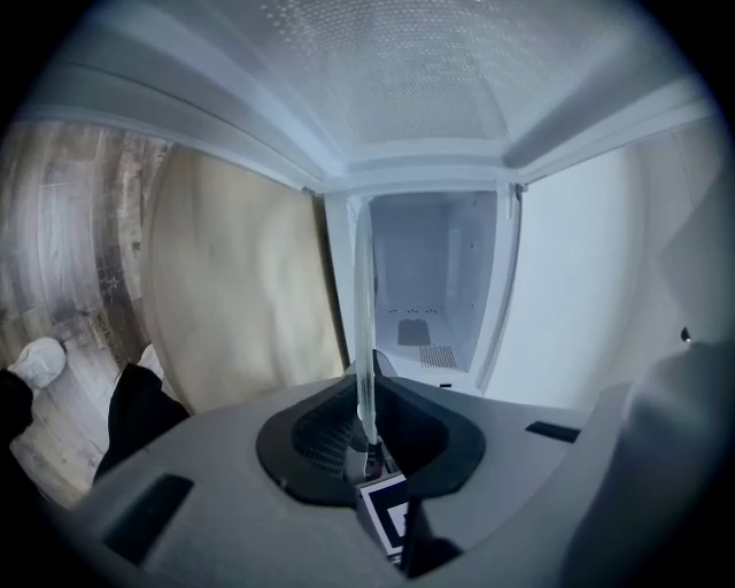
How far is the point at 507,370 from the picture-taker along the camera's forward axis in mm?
245

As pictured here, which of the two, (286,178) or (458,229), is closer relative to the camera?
(286,178)

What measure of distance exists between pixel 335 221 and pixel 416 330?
311mm

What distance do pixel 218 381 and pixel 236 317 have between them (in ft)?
0.151

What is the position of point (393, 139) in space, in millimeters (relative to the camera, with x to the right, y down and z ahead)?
(19, -113, 103)

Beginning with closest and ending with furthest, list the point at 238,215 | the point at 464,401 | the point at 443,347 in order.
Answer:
the point at 464,401
the point at 238,215
the point at 443,347

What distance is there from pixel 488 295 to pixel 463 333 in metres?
0.141

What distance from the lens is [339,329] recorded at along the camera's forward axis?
0.294 m

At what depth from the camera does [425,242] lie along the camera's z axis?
1.407 feet

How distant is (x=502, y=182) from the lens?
0.142 metres

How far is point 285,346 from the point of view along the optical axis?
163mm

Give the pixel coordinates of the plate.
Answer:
(365,343)

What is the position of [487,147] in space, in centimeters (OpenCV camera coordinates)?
(9.5, -11.5, 9.7)

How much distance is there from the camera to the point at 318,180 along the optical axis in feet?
0.466

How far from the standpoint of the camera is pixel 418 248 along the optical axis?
1.447 ft

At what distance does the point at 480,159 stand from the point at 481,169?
1.3 centimetres

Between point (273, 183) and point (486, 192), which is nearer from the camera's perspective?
point (273, 183)

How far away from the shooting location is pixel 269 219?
5.20 inches
